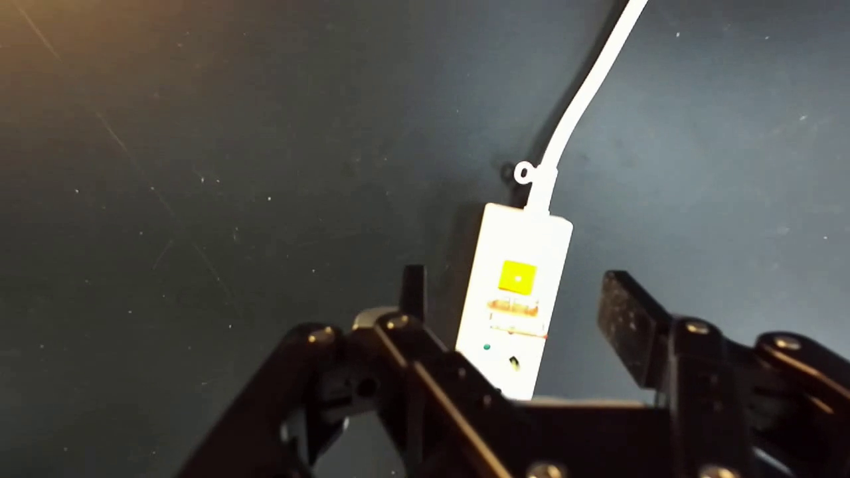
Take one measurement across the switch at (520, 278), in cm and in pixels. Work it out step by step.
True span ≈ 2.1 cm
Endpoints: (501, 274), (533, 281)
Span in pixels = √((533 - 501)² + (281 - 274)²) = 33 px
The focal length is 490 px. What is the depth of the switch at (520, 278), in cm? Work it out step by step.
Depth = focal length × true span / span in pixels = 490 × 2.1 / 33 = 31.2 cm
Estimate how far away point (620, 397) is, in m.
0.351
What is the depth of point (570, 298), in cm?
33.9
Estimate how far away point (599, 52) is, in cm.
31.2
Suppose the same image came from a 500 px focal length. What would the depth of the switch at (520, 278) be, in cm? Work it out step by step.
Depth = focal length × true span / span in pixels = 500 × 2.1 / 33 = 31.8 cm
